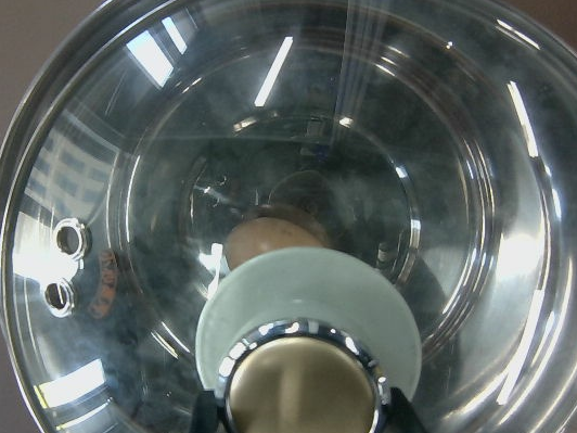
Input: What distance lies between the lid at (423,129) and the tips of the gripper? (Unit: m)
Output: Estimated at 0.15 m.
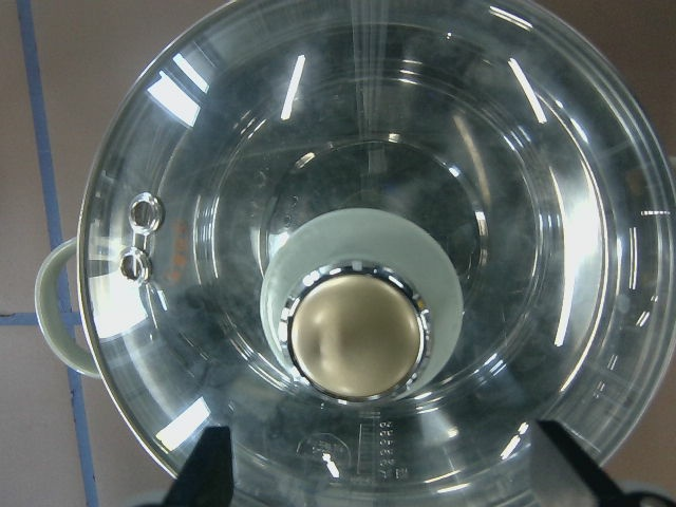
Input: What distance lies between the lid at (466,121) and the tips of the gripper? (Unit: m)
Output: Estimated at 0.18 m.
